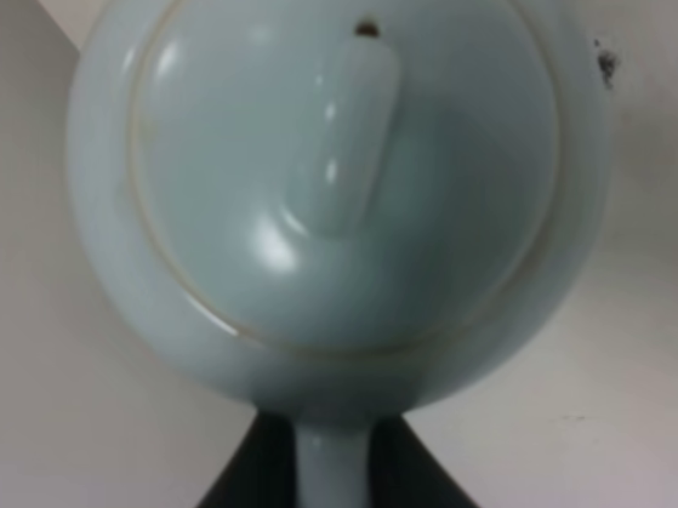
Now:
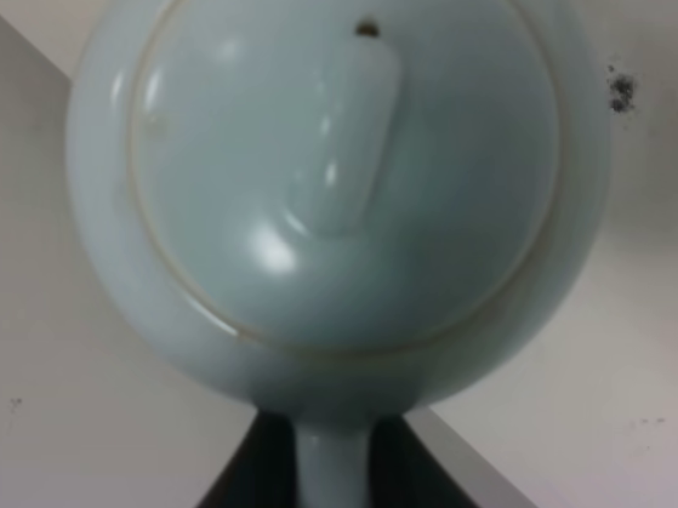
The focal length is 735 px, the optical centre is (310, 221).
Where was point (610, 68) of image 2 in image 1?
[596, 42]
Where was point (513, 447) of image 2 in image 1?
[425, 434]
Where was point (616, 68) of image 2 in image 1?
[602, 43]
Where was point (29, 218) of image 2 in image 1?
out of view
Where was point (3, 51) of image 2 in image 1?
out of view
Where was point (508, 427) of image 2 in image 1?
[424, 413]
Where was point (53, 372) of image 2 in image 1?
out of view
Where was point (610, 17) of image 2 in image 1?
out of view
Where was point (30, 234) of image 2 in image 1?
out of view
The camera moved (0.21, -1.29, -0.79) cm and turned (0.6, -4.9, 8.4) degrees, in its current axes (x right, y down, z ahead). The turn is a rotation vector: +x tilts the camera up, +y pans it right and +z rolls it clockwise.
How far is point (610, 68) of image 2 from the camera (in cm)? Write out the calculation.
Match in image 1: (596, 42)
Lens distortion: small
Without the rotation = (596, 42) rotated by (-0.6, 4.9, -8.4) degrees = (640, -2)
Shift in y = -2 − 68 = -70 px
Pixels from centre = -2 − 221 = -223 px
Depth = (focal length × move down − pixels from centre × move ahead) ÷ shift = (735 × (-1.29) − (-223) × (-0.79)) ÷ (-70) = (-948.15 − 176.17) ÷ (-70) = -1124.32 ÷ (-70) = 16.1 cm
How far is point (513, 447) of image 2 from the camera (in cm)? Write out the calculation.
Match in image 1: (425, 434)
Lens distortion: small
Without the rotation = (425, 434) rotated by (-0.6, 4.9, -8.4) degrees = (522, 422)
Shift in y = 422 − 447 = -25 px
Pixels from centre = 422 − 221 = 201 px
Depth = (focal length × move down − pixels from centre × move ahead) ÷ shift = (735 × (-1.29) − 201 × (-0.79)) ÷ (-25) = (-948.15 − (-158.79)) ÷ (-25) = -789.36 ÷ (-25) = 31.6 cm
